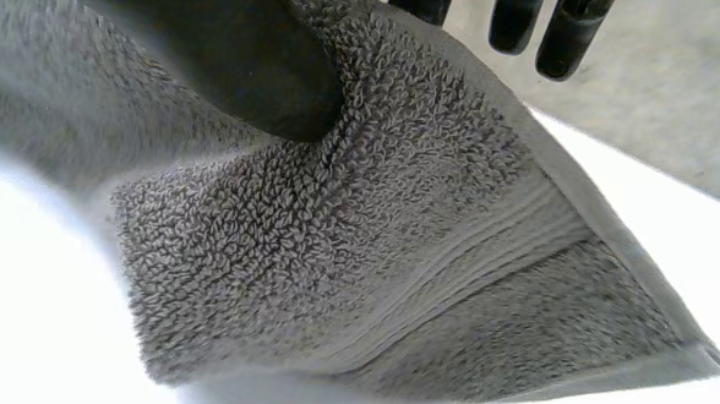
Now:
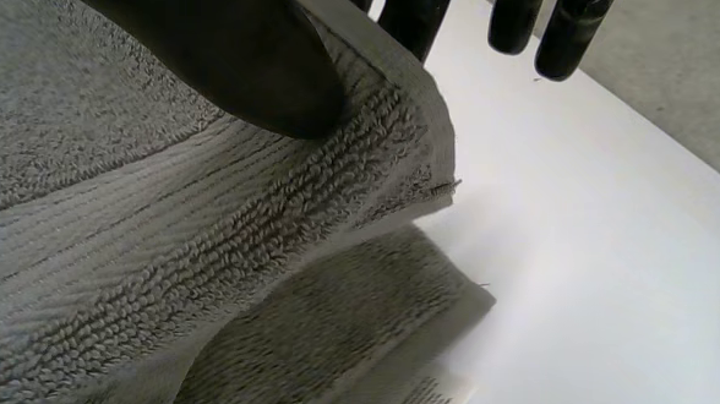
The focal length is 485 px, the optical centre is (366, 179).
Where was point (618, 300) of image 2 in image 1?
out of view
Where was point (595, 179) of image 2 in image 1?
[666, 258]
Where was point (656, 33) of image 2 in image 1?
[680, 106]
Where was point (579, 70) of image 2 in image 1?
[611, 147]
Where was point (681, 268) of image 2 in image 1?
out of view
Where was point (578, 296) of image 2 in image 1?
[698, 390]
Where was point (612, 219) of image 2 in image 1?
[697, 298]
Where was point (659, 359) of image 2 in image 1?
out of view
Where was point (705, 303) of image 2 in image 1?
out of view
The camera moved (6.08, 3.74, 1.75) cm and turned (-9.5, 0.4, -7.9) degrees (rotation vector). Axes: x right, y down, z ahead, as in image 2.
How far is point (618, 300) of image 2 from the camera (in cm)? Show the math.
Same point in image 1: out of view, so can't triangulate
Depth by eye ≈ 35.2 cm
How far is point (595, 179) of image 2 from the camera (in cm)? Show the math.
Same point in image 1: (666, 258)
Lens distortion: small
Without the rotation = (666, 258) rotated by (9.5, -0.4, 7.9) degrees = (648, 216)
Shift in x = 648 − 595 = 53 px
Pixels from centre = 648 − 366 = 282 px
Depth = (focal length × move right − pixels from centre × move ahead) ÷ shift = (485 × 6.08 − 282 × 1.75) ÷ 53 = (2948.8 − 493.5) ÷ 53 = 2455.3 ÷ 53 = 46.3 cm
